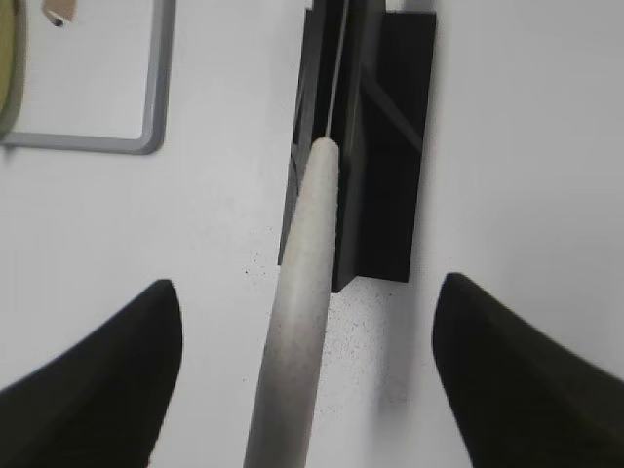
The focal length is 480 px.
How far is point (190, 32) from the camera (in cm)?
30.8
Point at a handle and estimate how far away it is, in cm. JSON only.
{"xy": [297, 323], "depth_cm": 14.6}
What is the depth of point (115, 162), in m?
0.314
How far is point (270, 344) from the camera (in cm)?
14.8
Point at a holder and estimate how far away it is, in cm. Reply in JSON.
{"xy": [380, 146], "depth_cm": 27.1}
